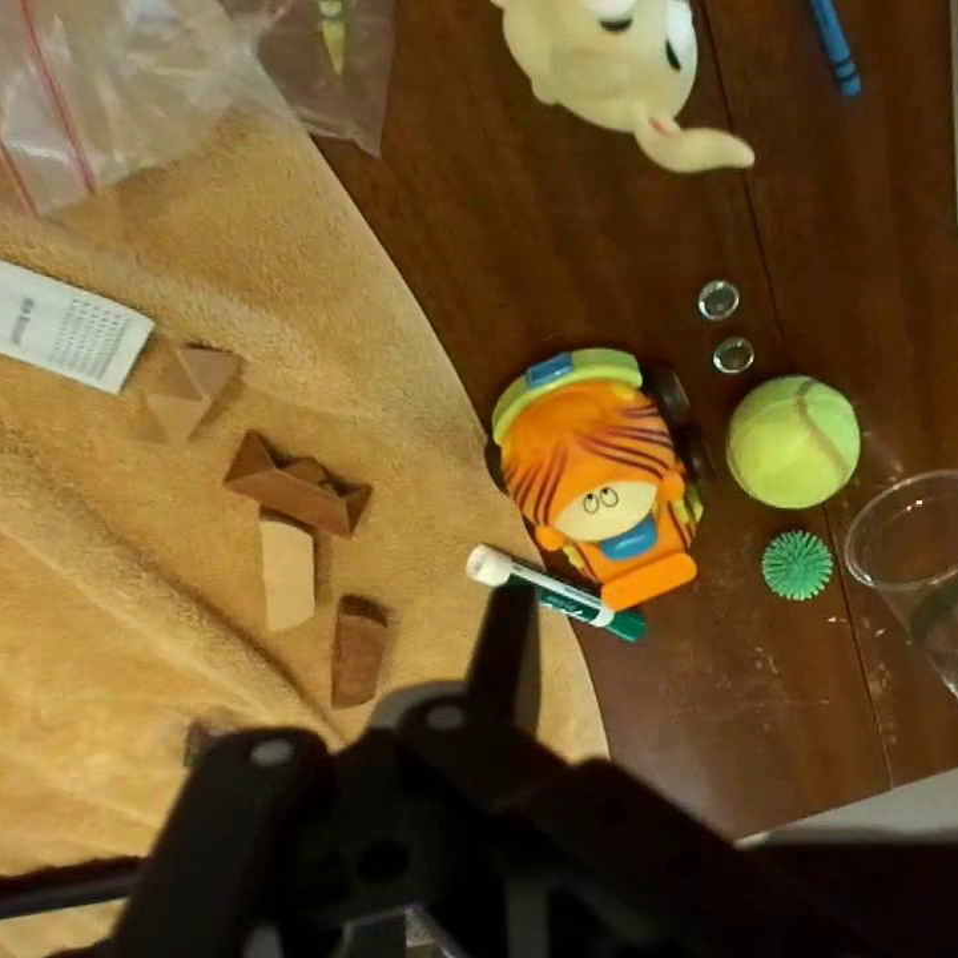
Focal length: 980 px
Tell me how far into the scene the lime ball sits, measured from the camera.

439mm.

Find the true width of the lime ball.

61mm.

